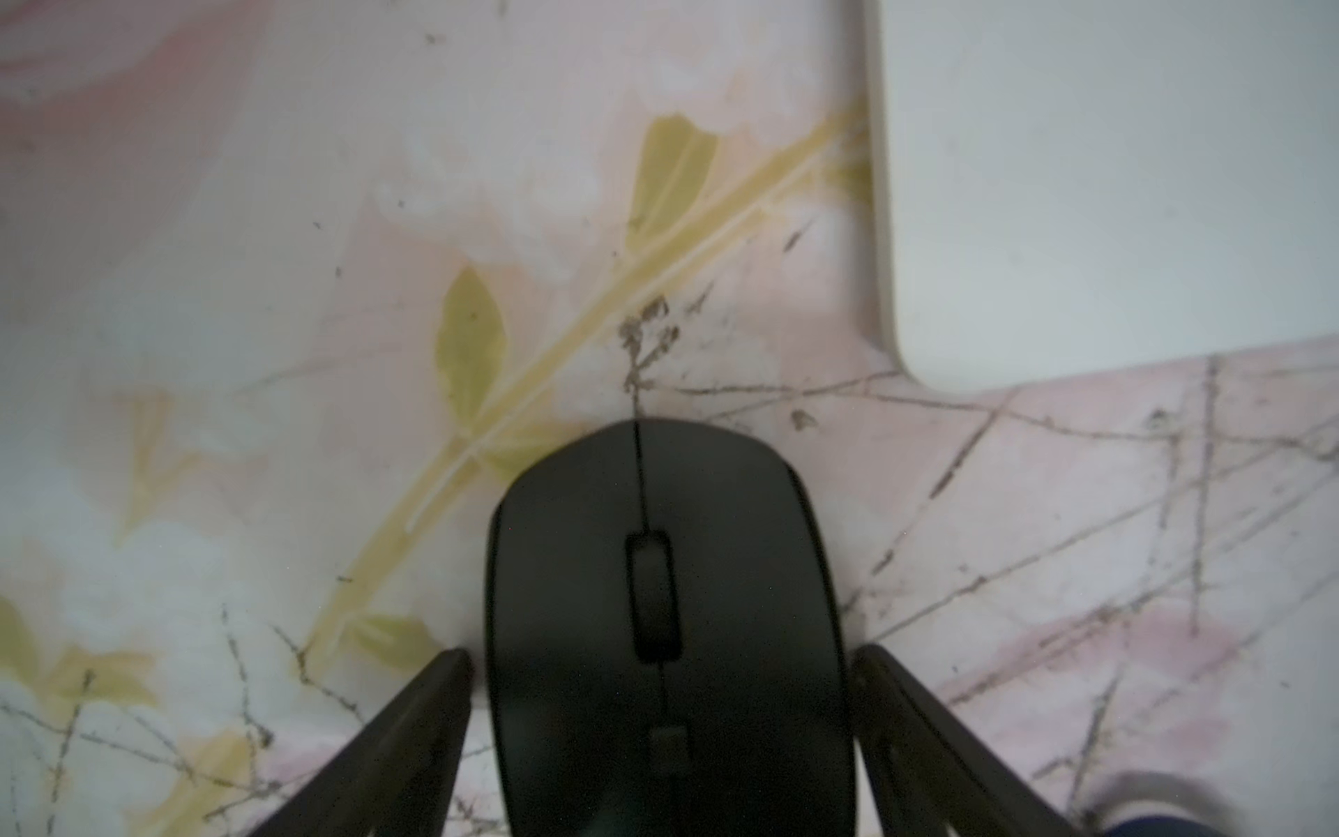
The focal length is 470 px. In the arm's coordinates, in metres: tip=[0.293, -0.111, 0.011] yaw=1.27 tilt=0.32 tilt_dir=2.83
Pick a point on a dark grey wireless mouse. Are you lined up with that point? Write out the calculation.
Dark grey wireless mouse: pixel (666, 615)
Spot straight below the gripper: (661, 673)
Error right in the picture ≈ 0.000 m
Error up in the picture ≈ 0.019 m
Picture right, in the arm's axes = (cos(yaw), sin(yaw)) = (cos(1.27), sin(1.27)) = (0.296, 0.955)
Picture up, in the arm's axes = (-sin(yaw), cos(yaw)) = (-0.955, 0.296)
Move = error right × picture right + error up × picture up = 0.000 × (0.296, 0.955) + 0.019 × (-0.955, 0.296) = (-0.018, 0.006) m
Target = tip + move = (0.293, -0.111) + (-0.018, 0.006) = (0.275, -0.105) m
Length of the move = √((-0.018)² + 0.006²) = 0.019 m
Lined up (within 0.02 m)? 0.019 < 0.02, so yes
